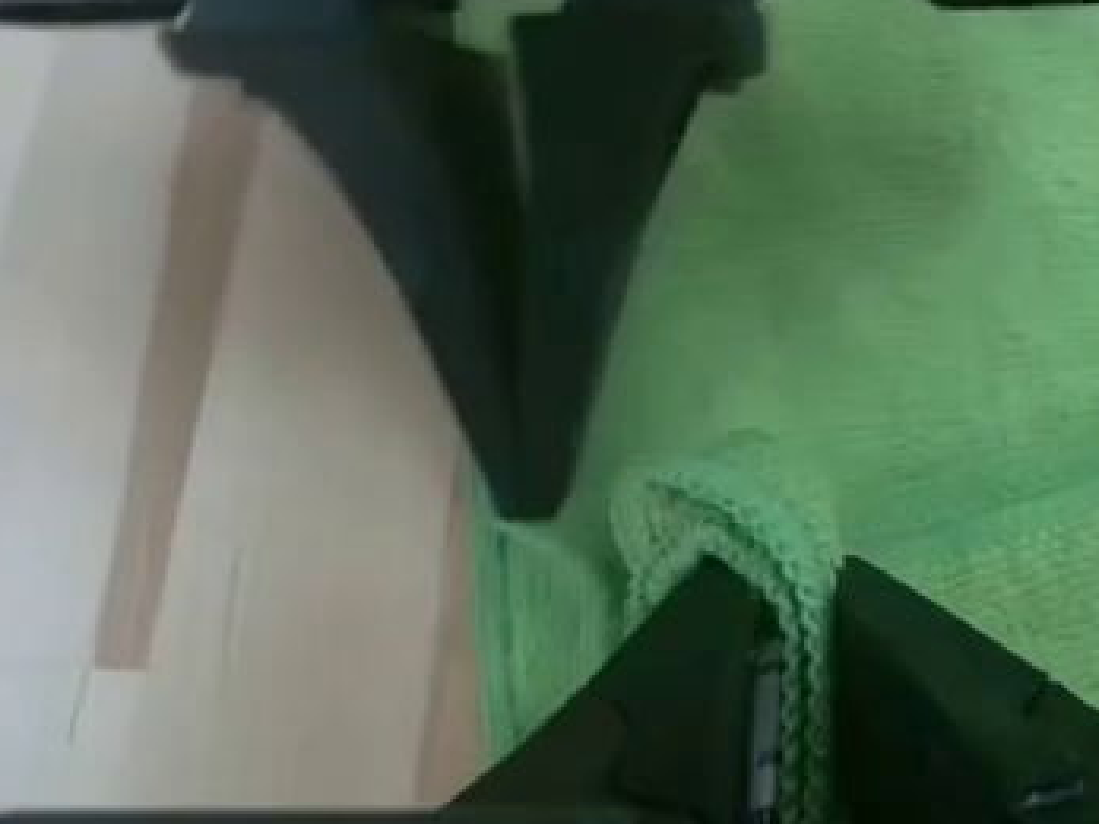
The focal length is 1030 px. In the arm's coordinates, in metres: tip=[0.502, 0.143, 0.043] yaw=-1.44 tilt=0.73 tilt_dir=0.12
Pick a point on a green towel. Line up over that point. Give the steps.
Green towel: at (1091, 328)
Where the gripper would land: (776, 587)
Offset right in the picture ≈ 0.062 m
Offset up in the picture ≈ 0.057 m
Picture right, in the arm's axes = (cos(yaw), sin(yaw)) = (cos(-1.44), sin(-1.44)) = (0.130, -0.991)
Picture up, in the arm's axes = (-sin(yaw), cos(yaw)) = (0.991, 0.130)
Move = offset right × picture right + offset up × picture up = 0.062 × (0.130, -0.991) + 0.057 × (0.991, 0.130) = (0.065, -0.054) m
New position = tip + move = (0.502, 0.143) + (0.065, -0.054) = (0.567, 0.089) m
Length of the move = √(0.065² + (-0.054)²) = 0.085 m
Lined up before the move (within 0.02 m)? 0.085 ≥ 0.02, so no
